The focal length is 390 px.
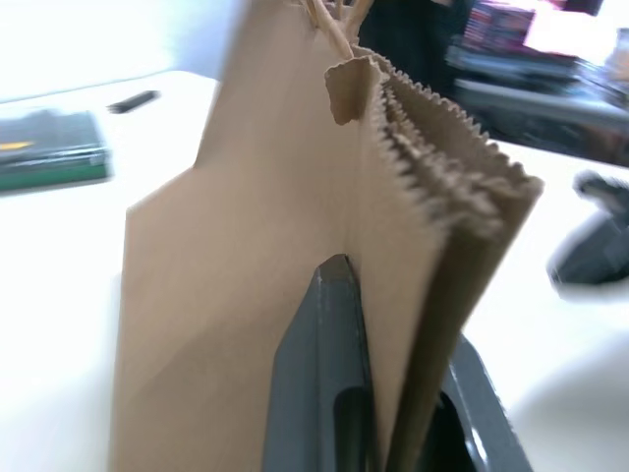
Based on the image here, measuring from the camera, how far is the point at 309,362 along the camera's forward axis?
0.06 m

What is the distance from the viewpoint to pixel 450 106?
6.9 centimetres

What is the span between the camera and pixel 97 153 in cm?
39.4

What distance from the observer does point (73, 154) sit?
0.39m

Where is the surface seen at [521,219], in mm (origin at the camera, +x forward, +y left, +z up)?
(48, -26, 2)

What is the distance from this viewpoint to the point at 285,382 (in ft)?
0.20

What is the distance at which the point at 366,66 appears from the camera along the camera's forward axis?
0.276 ft

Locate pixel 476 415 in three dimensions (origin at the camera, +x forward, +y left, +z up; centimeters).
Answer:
(5.7, -2.4, -2.6)

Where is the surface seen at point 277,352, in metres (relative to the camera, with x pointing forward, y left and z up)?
(0.065, 0.006, -0.019)

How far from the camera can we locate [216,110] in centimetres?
19.7

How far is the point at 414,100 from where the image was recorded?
7.3cm

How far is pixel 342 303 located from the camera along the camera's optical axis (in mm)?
67
